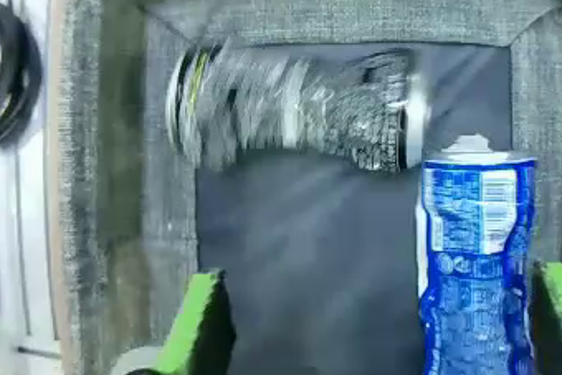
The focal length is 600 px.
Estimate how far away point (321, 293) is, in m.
0.289
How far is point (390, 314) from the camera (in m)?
0.286
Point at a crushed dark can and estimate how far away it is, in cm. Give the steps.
Location: (295, 109)
Edge pixels: (165, 104), (428, 106)
Size in the image = sqrt((428 - 165)^2 + (106 - 104)^2) = 263 px
Actual size: about 13.1 cm
Depth = focal length * actual size / size in the image = 600 * 13.1 / 263 = 29.9 cm
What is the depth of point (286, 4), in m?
0.291
